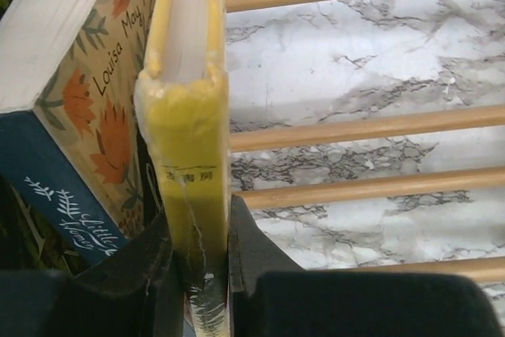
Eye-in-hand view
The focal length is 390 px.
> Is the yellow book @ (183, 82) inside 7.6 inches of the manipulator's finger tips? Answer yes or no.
yes
